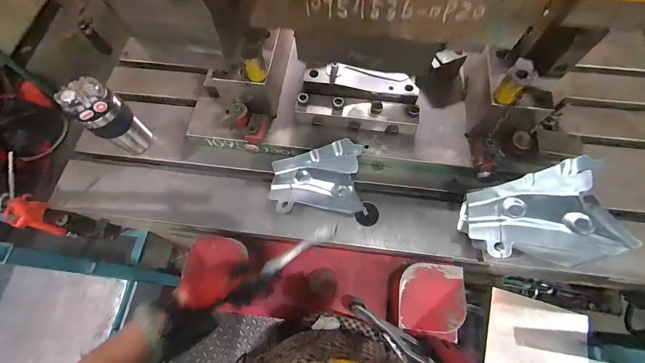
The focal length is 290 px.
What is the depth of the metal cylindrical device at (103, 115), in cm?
59.5
